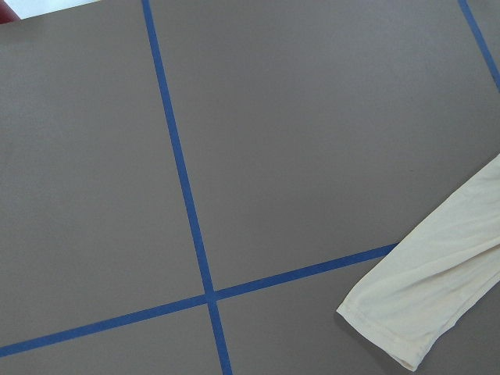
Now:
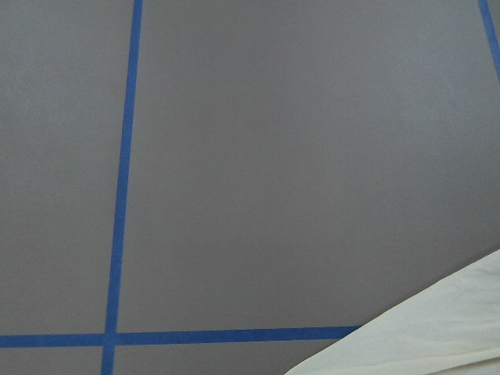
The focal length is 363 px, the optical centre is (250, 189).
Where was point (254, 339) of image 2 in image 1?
[321, 271]
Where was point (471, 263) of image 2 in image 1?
[473, 175]
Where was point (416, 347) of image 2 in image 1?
[444, 247]
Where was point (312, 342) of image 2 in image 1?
[365, 263]
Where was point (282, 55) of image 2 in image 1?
[284, 40]
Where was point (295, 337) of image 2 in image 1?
[352, 262]
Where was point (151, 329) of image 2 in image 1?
[240, 282]
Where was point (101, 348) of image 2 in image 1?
[206, 305]
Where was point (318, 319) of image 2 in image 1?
[366, 244]
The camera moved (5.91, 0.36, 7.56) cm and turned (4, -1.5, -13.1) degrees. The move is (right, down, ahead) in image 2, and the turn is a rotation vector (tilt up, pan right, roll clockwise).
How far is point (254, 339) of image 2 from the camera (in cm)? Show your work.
Same point in image 1: (321, 271)
Lens distortion: small
Without the rotation = (321, 271) rotated by (-4, 1.5, 13.1) degrees = (308, 314)
Parallax in x = 308 − 254 = 54 px
Pixels from centre = 308 − 250 = 58 px
Depth = (focal length × move right − pixels from centre × move ahead) / parallax = (363 × 5.91 − 58 × 7.56) / 54 = (2145.33 − 438.48) / 54 = 1706.85 / 54 = 31.6 cm
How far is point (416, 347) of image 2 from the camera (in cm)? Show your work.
Same point in image 1: (444, 247)
Lens distortion: small
Without the rotation = (444, 247) rotated by (-4, 1.5, 13.1) degrees = (438, 319)
Parallax in y = 319 − 347 = -28 px
Pixels from centre = 319 − 189 = 130 px
Depth = (focal length × move down − pixels from centre × move ahead) / parallax = (363 × 0.36 − 130 × 7.56) / (-28) = (130.68 − 982.8) / (-28) = -852.12 / (-28) = 30.4 cm
